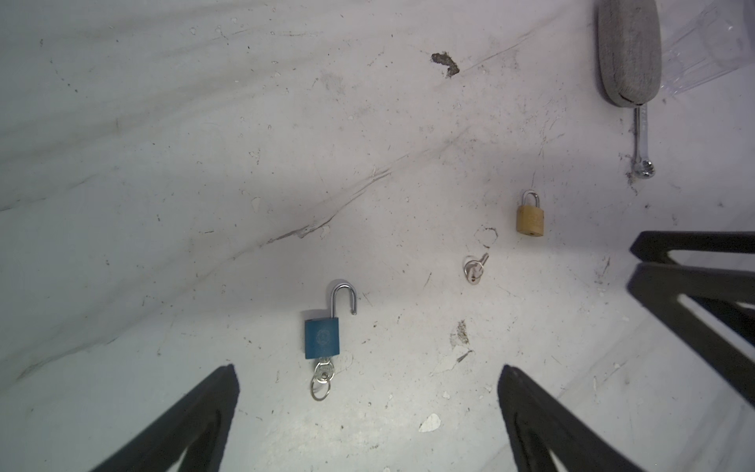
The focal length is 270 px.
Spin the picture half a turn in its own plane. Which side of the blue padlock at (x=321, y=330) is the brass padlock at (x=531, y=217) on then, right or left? left
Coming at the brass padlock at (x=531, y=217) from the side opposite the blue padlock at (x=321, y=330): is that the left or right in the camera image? right
